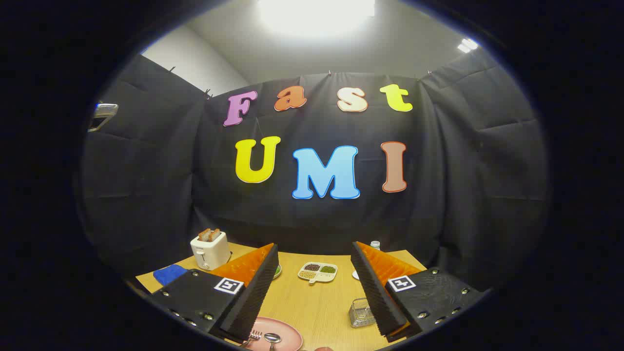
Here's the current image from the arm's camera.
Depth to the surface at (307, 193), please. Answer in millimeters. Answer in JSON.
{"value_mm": 847}

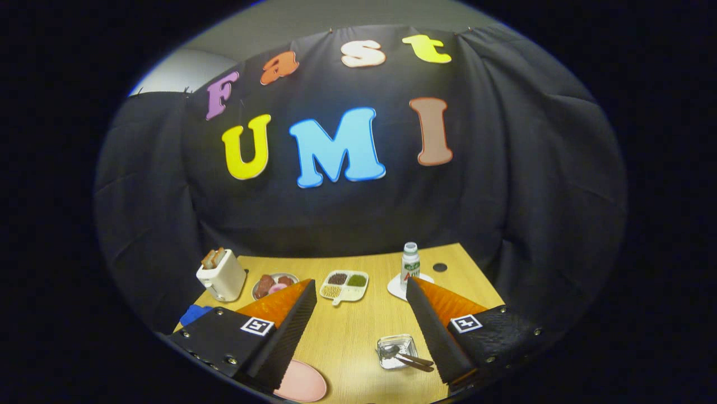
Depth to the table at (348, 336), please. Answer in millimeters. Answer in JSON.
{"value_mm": 374}

